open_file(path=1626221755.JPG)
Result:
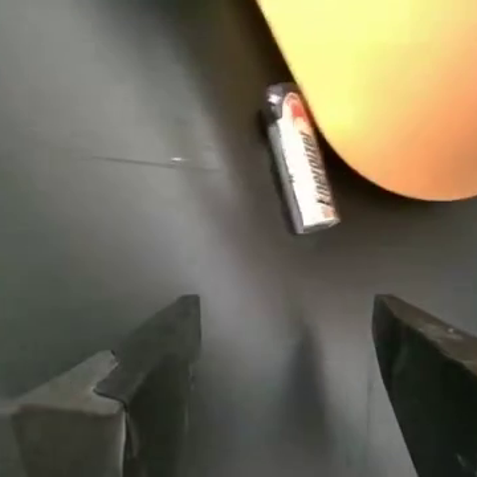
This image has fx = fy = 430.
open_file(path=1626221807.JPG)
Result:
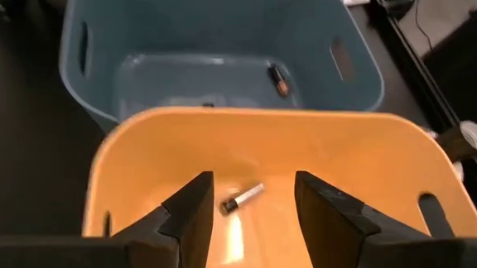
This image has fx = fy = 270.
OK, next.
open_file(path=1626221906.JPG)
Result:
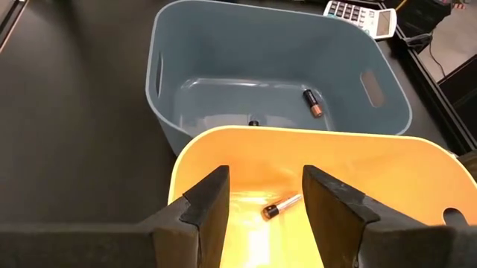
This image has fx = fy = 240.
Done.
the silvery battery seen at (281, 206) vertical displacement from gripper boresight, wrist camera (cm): 12.6 down
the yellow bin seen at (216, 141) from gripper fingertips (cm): 10.6
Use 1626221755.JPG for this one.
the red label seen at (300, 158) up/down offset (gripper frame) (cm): 3.2 up
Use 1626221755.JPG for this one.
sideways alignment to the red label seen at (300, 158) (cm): 0.8 to the right
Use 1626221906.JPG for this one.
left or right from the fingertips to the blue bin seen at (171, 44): left
